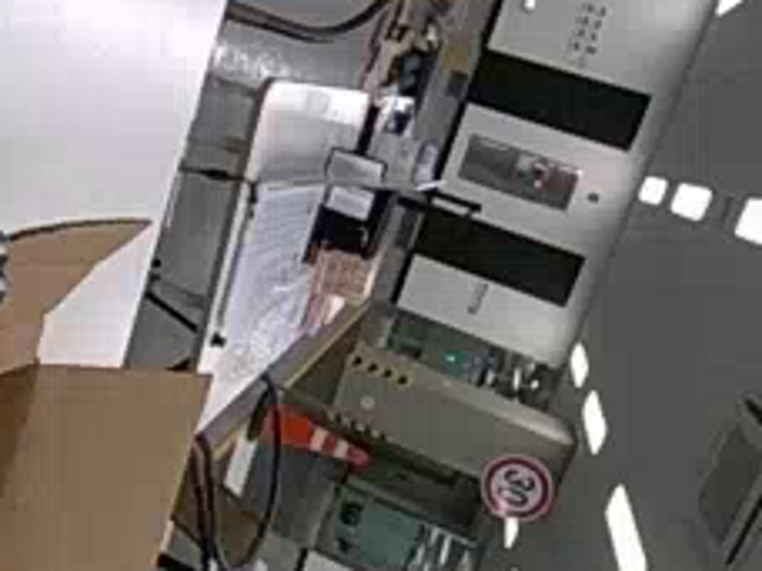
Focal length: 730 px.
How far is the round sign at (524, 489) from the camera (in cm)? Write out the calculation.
Actual size ≈ 44.5 cm
Edge pixels: (482, 489), (553, 489)
Size in the image = 553 - 482 = 71 px
Distance from the camera = focal length · actual size / size in the image = 730 · 44.5 / 71 = 457.5 cm
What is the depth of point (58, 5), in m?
0.36
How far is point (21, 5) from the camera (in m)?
0.34
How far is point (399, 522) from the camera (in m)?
11.04
